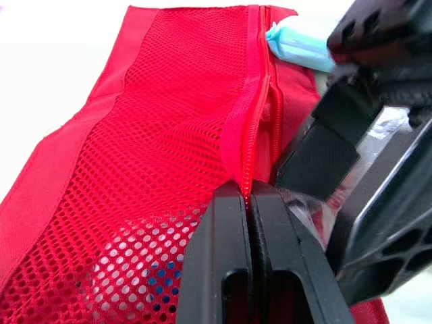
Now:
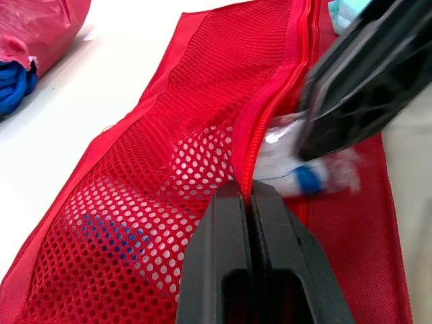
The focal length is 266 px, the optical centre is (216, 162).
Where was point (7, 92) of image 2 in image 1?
out of view
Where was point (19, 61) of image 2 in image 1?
out of view
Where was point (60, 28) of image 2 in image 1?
out of view
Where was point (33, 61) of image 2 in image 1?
out of view
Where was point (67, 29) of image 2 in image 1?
out of view
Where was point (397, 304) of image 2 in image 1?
on the gripper
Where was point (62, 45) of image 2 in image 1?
out of view
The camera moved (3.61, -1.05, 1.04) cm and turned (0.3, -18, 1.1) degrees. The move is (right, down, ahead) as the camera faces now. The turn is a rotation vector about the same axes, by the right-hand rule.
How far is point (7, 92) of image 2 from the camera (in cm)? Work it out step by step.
Same point in image 1: out of view, so can't triangulate
Depth by eye ≈ 29.9 cm
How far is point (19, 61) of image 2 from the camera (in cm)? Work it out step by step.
Same point in image 1: out of view, so can't triangulate
Depth by eye ≈ 29.6 cm
